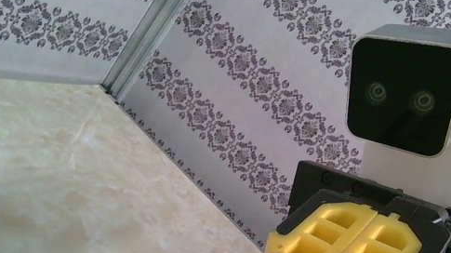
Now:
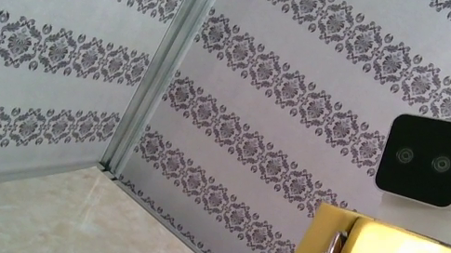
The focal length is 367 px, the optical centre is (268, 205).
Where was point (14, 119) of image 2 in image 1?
[17, 9]
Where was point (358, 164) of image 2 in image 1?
hidden
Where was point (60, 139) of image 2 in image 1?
[64, 47]
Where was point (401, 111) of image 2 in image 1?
hidden
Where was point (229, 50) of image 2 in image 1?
out of view
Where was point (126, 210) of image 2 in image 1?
[128, 133]
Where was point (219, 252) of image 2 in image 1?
[220, 192]
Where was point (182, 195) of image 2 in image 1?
[186, 129]
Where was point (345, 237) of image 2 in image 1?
moved
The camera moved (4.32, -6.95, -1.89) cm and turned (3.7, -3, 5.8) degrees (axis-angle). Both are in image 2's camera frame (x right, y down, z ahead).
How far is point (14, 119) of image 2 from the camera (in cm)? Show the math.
Same point in image 1: (17, 9)
Lens distortion: small
Without the rotation = (17, 9) rotated by (-3.7, 3, -5.8) degrees = (35, 68)
Parallax in y = 68 - 119 = -51 px
Pixels from centre = 68 - 205 = -137 px
Depth = (focal length * move down - pixels from centre * move ahead) / parallax = (367 * (-6.95) - (-137) * (-1.89)) / (-51) = (-2550.65 - 258.93) / (-51) = -2809.58 / (-51) = 55.1 cm
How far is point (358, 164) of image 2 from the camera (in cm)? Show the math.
Same point in image 1: hidden, so can't triangulate
Estimated depth ~ 66.1 cm
